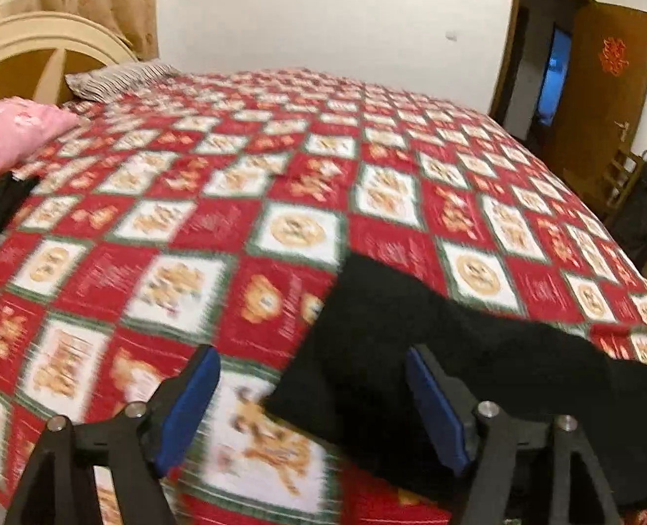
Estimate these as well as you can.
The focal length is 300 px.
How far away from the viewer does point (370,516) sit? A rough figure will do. 12 cm, roughly.
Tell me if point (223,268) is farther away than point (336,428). yes
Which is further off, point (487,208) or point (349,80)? It would be point (349,80).
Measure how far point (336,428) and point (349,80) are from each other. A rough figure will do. 146 cm or so.
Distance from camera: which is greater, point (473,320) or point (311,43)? That would be point (311,43).
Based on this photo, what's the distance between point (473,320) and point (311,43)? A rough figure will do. Roughly 218 cm in a straight line.
